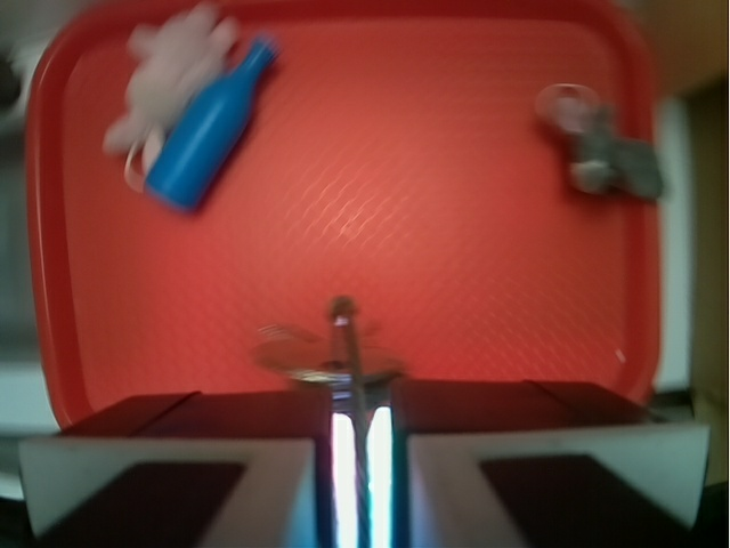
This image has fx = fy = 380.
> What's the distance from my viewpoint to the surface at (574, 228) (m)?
I'd say 0.247 metres.
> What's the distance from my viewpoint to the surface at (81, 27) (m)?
I'd say 0.228 metres.
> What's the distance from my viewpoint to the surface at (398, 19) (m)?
I'd say 0.236 metres.
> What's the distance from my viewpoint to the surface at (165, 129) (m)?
I'd say 0.230 metres.
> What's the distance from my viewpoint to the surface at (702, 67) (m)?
I'd say 0.222 metres.
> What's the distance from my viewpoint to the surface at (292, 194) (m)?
I'd say 0.241 metres.
